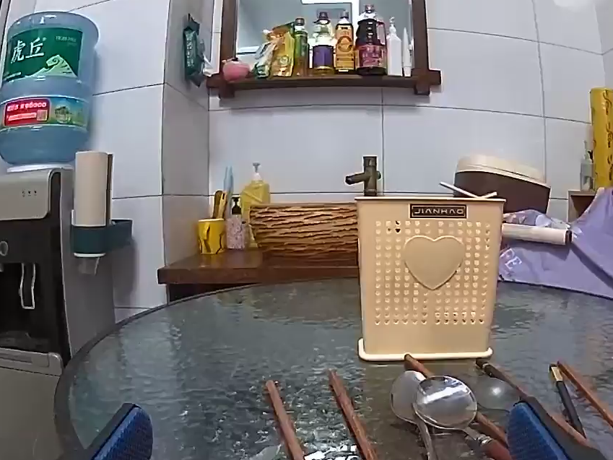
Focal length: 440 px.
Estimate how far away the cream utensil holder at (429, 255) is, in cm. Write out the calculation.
Physical span ≈ 13.1 cm
Opposite edges: (360, 279), (496, 279)
Span in pixels = 496 - 360 = 136 px
Depth = focal length · physical span / span in pixels = 440 · 13.1 / 136 = 42.4 cm
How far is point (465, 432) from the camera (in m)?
0.28
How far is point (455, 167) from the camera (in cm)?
143.9
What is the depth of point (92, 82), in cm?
97.9
